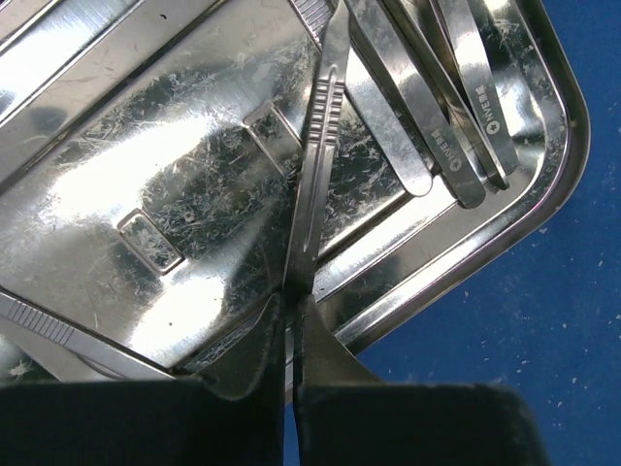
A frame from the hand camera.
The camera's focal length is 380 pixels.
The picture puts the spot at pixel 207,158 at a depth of 13 centimeters.
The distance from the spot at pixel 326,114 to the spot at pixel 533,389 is 15 centimeters.
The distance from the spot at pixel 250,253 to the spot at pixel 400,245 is 6 centimeters.
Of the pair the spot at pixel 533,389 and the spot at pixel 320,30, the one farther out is the spot at pixel 533,389.
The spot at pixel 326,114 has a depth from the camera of 13 centimeters.
